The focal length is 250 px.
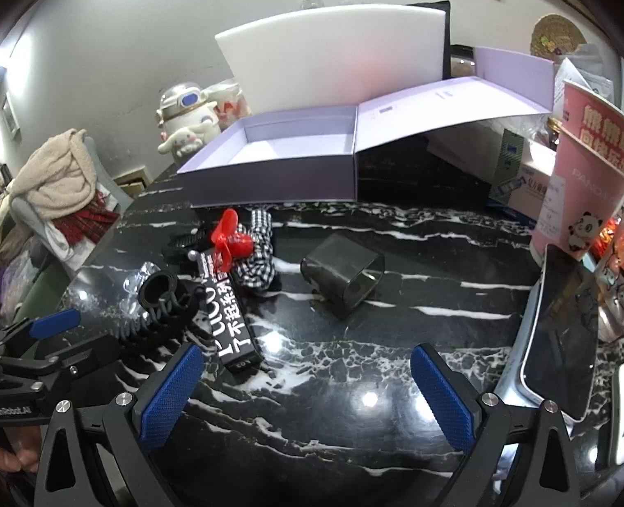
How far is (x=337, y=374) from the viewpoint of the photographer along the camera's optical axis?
0.148 metres

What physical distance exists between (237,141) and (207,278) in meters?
0.325

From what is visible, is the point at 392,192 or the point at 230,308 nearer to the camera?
the point at 230,308

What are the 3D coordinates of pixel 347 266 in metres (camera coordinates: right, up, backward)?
(0.023, -0.008, -0.163)

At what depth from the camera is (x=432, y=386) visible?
0.271 ft

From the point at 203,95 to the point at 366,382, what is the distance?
444 millimetres

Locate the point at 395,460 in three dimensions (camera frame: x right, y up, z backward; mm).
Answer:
(49, -117, -103)

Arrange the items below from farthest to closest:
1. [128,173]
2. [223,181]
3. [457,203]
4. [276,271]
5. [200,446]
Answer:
[128,173], [223,181], [457,203], [276,271], [200,446]

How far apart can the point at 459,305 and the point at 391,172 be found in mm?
204

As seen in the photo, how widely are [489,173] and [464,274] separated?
18.7 centimetres

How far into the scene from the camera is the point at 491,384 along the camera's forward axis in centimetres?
12.1

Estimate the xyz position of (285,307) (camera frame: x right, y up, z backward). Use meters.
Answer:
(-0.021, -0.041, -0.190)

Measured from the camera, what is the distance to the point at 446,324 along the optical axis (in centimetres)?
15.9

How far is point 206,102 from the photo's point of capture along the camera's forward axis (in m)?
0.345

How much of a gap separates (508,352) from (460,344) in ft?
0.140

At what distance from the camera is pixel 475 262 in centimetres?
19.2

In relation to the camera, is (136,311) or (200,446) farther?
(136,311)

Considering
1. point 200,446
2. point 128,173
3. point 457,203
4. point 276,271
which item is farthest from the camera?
point 128,173

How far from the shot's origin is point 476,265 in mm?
190

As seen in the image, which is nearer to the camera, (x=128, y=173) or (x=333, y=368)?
(x=333, y=368)

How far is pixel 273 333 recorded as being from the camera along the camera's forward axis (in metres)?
0.175

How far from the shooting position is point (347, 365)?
0.151m

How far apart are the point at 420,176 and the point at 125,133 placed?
105.6cm
